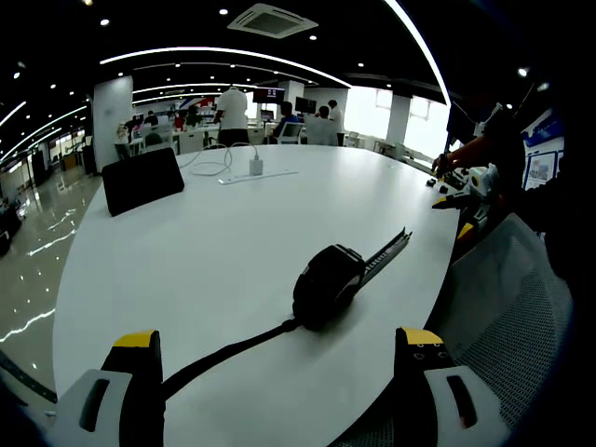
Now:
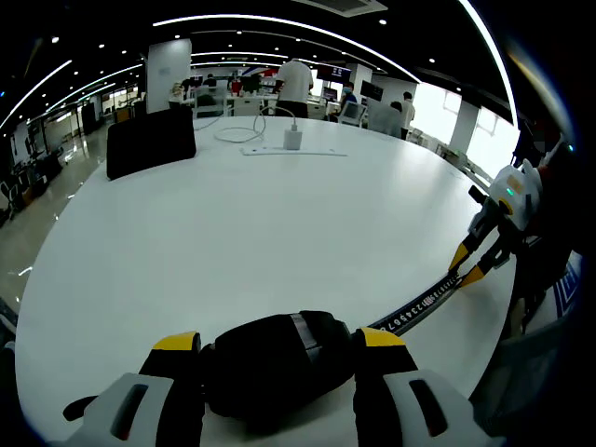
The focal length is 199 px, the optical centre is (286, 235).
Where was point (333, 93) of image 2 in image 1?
[270, 114]
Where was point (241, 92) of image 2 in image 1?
[184, 127]
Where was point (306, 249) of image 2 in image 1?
[298, 234]
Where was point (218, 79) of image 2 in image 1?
[158, 115]
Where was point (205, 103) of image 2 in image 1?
[152, 142]
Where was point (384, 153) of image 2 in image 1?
[330, 162]
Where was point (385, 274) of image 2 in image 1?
[350, 239]
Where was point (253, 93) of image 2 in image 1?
[195, 126]
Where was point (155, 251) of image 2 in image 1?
[196, 256]
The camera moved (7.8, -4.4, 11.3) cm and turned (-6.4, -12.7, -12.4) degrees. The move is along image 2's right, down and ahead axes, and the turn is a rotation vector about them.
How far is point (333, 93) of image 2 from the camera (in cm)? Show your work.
Match in image 1: (270, 114)
Lens distortion: too large to triangulate
Depth ≈ 326.5 cm
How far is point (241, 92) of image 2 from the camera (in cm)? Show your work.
Match in image 1: (184, 127)
Lens distortion: too large to triangulate
Depth ≈ 273.8 cm
